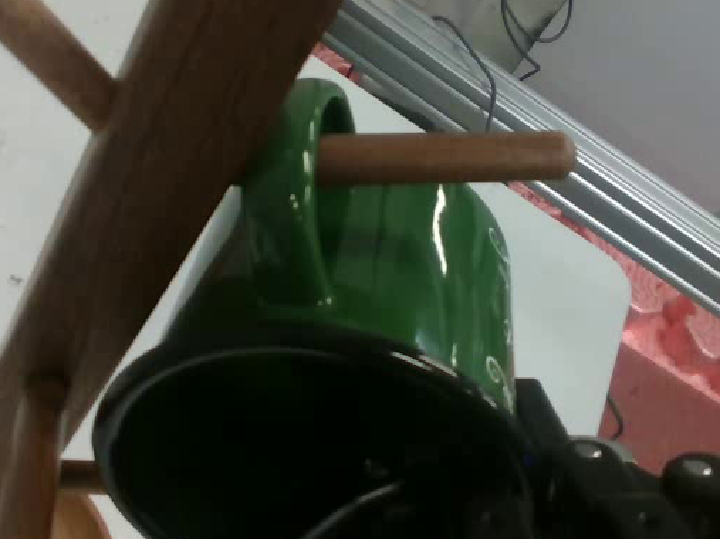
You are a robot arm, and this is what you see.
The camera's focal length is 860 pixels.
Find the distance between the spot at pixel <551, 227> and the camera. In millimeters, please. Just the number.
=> 648
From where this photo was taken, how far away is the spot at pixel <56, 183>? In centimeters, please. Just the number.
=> 48.3
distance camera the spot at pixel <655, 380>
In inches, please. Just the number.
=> 40.3
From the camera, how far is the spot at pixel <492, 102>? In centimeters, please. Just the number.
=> 80.4
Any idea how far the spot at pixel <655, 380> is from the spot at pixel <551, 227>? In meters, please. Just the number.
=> 0.458
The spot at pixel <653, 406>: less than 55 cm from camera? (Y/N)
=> N
